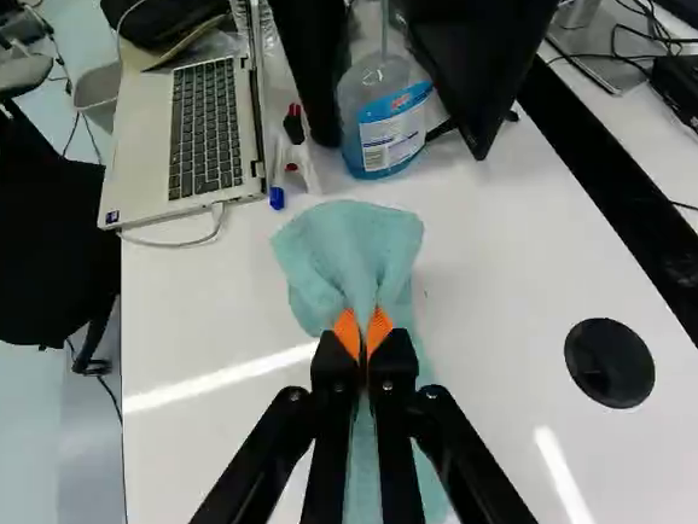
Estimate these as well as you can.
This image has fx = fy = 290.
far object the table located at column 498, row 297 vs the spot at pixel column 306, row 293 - the table located at column 498, row 297
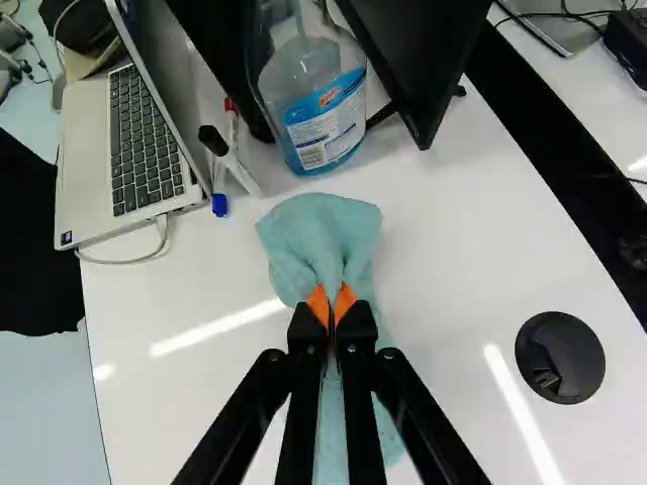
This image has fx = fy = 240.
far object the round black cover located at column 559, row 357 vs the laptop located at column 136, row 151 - the laptop
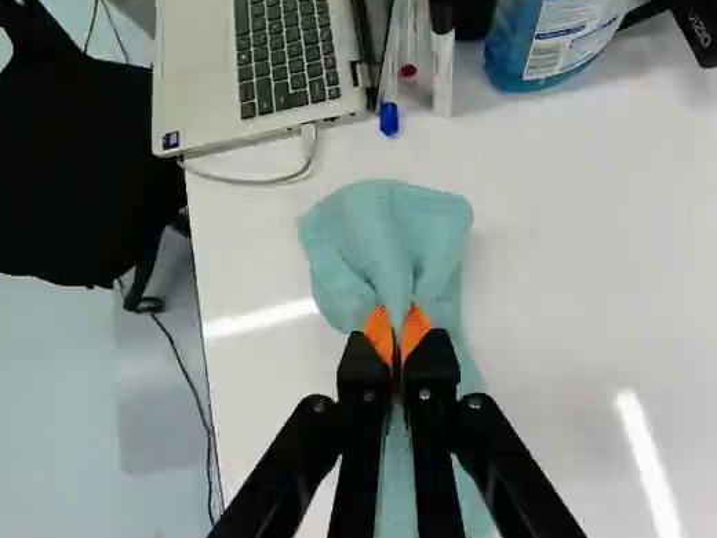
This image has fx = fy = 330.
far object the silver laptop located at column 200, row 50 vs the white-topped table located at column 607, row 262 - the silver laptop
